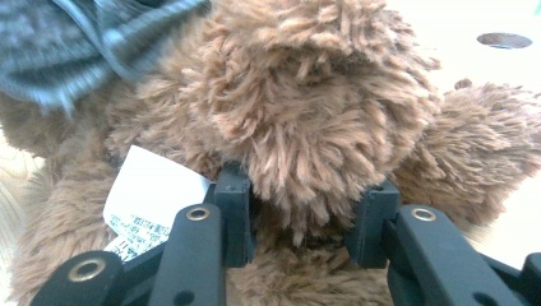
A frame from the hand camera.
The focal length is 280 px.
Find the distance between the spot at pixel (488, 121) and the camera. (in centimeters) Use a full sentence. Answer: The camera is separated from the spot at pixel (488, 121) by 10.1 centimeters.
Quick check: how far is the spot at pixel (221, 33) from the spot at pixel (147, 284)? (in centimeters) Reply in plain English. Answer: Straight-line distance, the spot at pixel (221, 33) to the spot at pixel (147, 284): 7.3 centimeters.
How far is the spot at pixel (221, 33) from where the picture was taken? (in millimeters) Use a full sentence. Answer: Relative to the camera, the spot at pixel (221, 33) sits at a depth of 86 millimeters.
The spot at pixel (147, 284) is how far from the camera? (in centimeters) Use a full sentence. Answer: The range from the camera to the spot at pixel (147, 284) is 6.5 centimeters.
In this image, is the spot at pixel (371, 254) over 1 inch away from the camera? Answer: yes
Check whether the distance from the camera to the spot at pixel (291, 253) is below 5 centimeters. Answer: no
